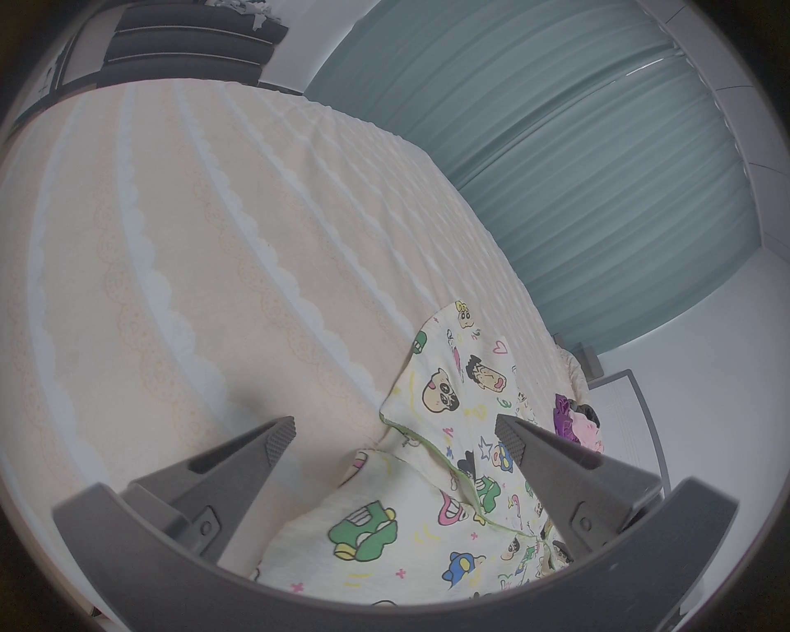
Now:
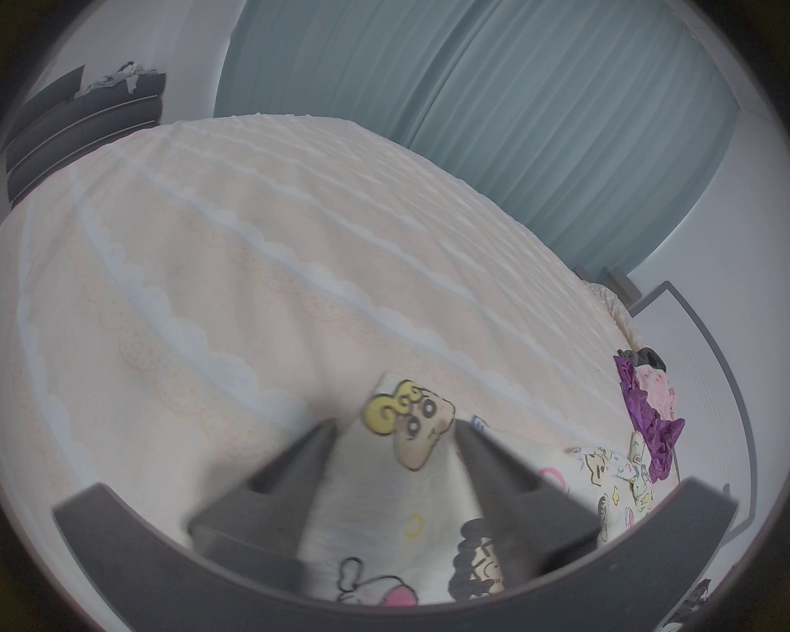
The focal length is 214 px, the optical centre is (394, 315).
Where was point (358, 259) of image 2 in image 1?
[440, 261]
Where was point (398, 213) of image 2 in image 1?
[453, 246]
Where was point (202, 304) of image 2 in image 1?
[400, 250]
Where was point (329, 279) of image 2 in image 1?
[433, 263]
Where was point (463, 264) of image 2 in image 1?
[476, 285]
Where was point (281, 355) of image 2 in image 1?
[424, 279]
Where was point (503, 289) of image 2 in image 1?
[492, 306]
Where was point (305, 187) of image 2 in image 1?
[418, 213]
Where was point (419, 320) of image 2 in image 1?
[458, 294]
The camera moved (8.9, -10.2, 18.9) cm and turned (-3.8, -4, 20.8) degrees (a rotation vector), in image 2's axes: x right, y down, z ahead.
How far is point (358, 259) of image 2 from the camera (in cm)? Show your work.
Match in image 1: (440, 261)
Lens distortion: small
Corrected for the turn = (440, 261) rotated by (3.8, 4, -20.8) degrees = (431, 229)
Shift in x = 431 − 358 = 73 px
Pixels from centre = 431 − 394 = 37 px
Depth = (focal length × move right − pixels from centre × move ahead) / shift = (214 × 8.9 − 37 × 18.9) / 73 = (1904.6 − 699.3) / 73 = 1205.3 / 73 = 16.5 cm
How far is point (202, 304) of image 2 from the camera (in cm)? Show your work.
Match in image 1: (400, 250)
Lens distortion: too large to triangulate
Depth ≈ 8.5 cm
